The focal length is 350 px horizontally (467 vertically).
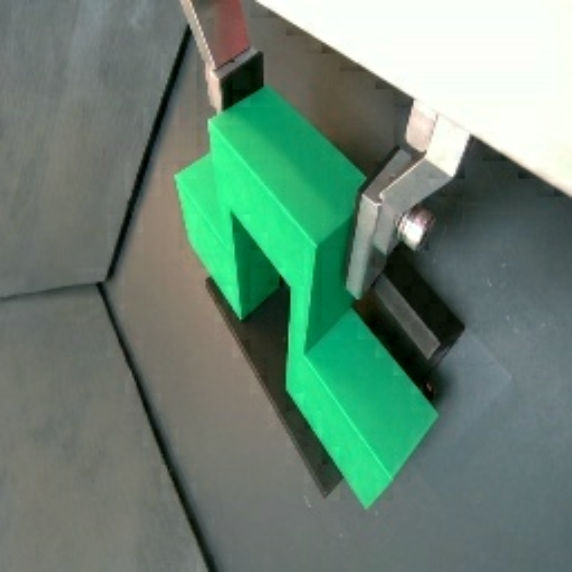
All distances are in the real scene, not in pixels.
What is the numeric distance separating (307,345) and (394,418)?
1.64 inches

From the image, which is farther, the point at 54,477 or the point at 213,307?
the point at 54,477

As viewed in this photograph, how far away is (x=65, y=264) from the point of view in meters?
0.361

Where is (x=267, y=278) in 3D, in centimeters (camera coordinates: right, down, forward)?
(-0.7, -0.3, 20.4)

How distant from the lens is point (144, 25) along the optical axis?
0.281m

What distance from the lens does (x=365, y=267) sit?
0.395ft

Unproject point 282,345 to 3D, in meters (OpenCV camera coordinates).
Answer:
(0.002, 0.026, 0.204)

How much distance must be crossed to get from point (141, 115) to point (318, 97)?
0.174 metres

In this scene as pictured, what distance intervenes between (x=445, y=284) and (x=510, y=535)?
8.8 centimetres

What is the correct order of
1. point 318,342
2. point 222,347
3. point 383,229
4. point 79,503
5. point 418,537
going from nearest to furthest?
1. point 383,229
2. point 318,342
3. point 418,537
4. point 222,347
5. point 79,503

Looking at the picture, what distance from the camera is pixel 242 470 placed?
25.7cm

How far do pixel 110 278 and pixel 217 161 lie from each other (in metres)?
0.282

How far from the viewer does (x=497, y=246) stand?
15.7 centimetres

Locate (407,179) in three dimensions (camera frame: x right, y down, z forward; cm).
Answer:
(3.6, -2.3, 9.9)

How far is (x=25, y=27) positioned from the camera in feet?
0.936

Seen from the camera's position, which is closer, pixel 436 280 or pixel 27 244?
pixel 436 280

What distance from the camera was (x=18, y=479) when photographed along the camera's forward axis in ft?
1.002

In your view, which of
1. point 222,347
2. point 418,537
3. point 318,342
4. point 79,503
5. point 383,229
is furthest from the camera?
point 79,503

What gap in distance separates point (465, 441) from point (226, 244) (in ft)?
0.448

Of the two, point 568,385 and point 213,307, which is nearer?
point 568,385

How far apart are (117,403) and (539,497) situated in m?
0.322

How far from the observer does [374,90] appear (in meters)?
0.192

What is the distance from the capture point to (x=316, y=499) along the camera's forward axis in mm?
218
